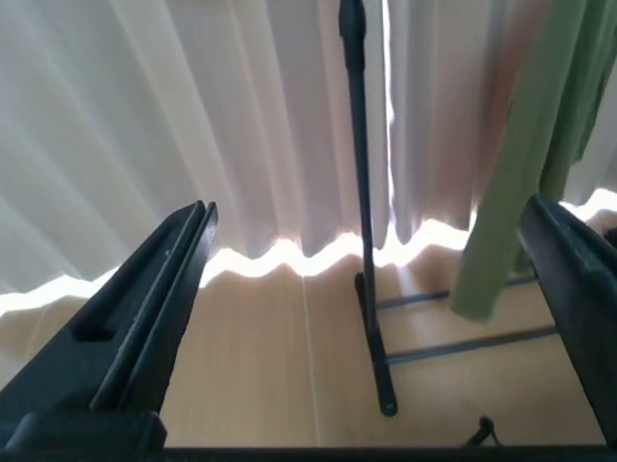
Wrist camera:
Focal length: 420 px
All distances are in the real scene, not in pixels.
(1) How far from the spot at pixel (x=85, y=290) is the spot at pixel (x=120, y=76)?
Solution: ~0.747 meters.
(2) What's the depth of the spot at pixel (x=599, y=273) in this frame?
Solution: ~0.112 meters.
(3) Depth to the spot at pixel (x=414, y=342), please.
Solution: ~1.018 meters.
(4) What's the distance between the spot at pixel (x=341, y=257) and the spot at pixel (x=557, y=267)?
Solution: ~1.100 meters.
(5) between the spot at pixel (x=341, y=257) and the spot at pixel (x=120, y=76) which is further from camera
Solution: The spot at pixel (x=341, y=257).
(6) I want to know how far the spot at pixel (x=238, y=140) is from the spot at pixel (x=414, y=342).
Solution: ~0.632 meters.
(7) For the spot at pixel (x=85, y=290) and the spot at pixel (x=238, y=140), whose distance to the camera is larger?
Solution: The spot at pixel (x=85, y=290).
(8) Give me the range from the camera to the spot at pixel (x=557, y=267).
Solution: ~0.130 meters.
